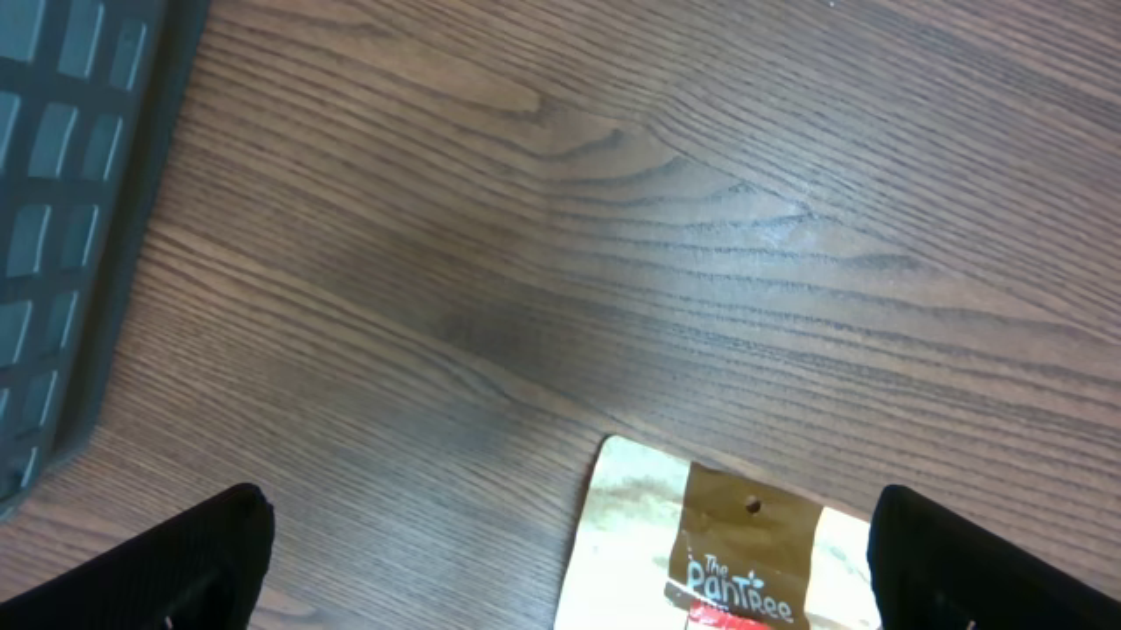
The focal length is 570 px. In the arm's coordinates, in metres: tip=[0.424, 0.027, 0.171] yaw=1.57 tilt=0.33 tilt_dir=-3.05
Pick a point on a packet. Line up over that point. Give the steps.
Packet: at (710, 552)
Where the gripper would land: (574, 341)
Gap right in the picture ≈ 0.069 m
Gap up in the picture ≈ -0.105 m
Picture right, in the arm's axes = (cos(yaw), sin(yaw)) = (cos(1.57), sin(1.57)) = (0.001, 1.000)
Picture up, in the arm's axes = (-sin(yaw), cos(yaw)) = (-1.000, 0.001)
Move = gap right * picture right + gap up * picture up = 0.069 * (0.001, 1.000) + (-0.105) * (-1.000, 0.001) = (0.105, 0.069) m
Goal = tip + move = (0.424, 0.027) + (0.105, 0.069) = (0.529, 0.096) m
Length of the move = sqrt(0.105^2 + 0.069^2) = 0.126 m
Already lined up (within 0.02 m)? 0.126 >= 0.02, so no
